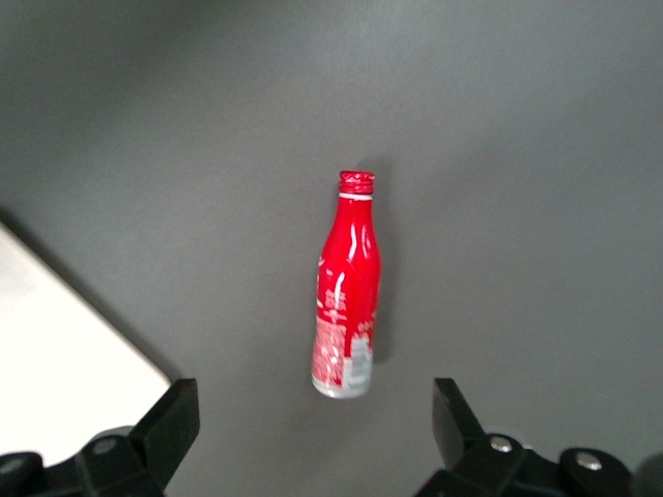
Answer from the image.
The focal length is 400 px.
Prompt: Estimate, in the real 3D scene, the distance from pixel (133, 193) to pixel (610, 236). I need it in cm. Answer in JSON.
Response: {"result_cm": 40.9}

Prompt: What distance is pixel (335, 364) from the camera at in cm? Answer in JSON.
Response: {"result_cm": 30.4}

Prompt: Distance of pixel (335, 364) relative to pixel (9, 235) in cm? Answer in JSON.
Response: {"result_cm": 29.9}

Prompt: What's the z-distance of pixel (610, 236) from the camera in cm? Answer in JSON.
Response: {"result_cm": 34.1}

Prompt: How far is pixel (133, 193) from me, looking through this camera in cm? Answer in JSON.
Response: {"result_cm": 33.4}

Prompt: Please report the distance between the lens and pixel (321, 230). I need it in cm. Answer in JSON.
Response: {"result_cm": 33.9}

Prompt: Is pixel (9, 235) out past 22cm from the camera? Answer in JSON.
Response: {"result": true}

